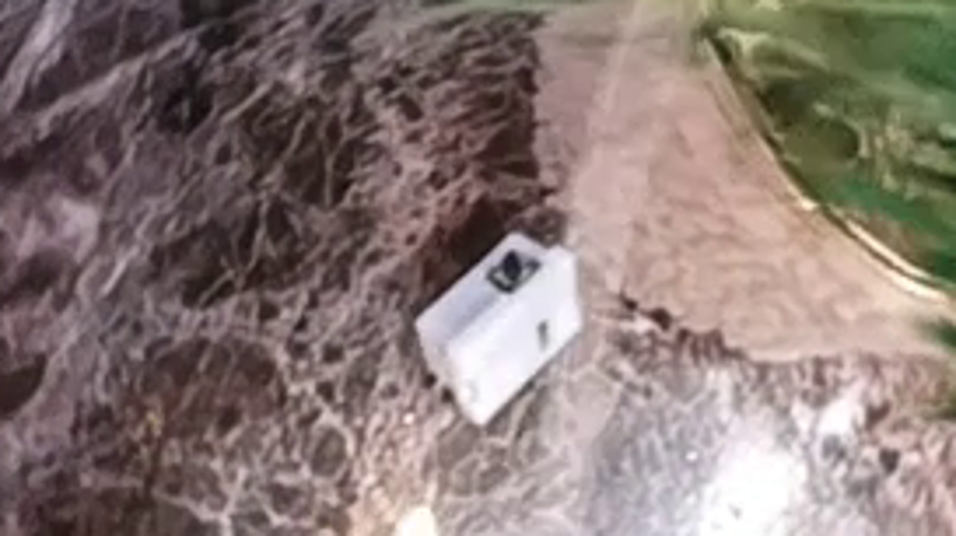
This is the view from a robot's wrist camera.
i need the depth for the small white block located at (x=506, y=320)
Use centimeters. roughly 21.0 cm
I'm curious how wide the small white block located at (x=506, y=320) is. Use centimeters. roughly 2.0 cm
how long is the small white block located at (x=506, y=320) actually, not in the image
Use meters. roughly 0.033 m
